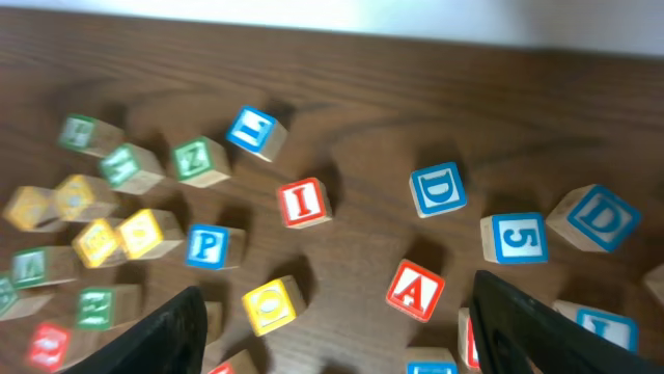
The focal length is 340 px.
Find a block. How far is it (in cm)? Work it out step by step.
Location: (593, 218)
Edge pixels: (573, 245), (612, 194)
Size in pixels = sqrt((612 - 573)^2 + (245 - 194)^2) = 64 px
Actual size ≈ 4.0 cm
Distance from the camera = focal length * actual size / size in pixels = 340 * 4.0 / 64 = 21.2 cm
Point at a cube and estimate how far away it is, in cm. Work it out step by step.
Location: (437, 186)
Edge pixels: (413, 196), (461, 183)
Size in pixels = sqrt((461 - 413)^2 + (196 - 183)^2) = 50 px
Actual size ≈ 3.2 cm
Distance from the camera = focal length * actual size / size in pixels = 340 * 3.2 / 50 = 21.8 cm
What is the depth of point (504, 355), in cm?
8.1
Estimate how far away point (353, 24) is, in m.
0.28
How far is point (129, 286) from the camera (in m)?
0.28
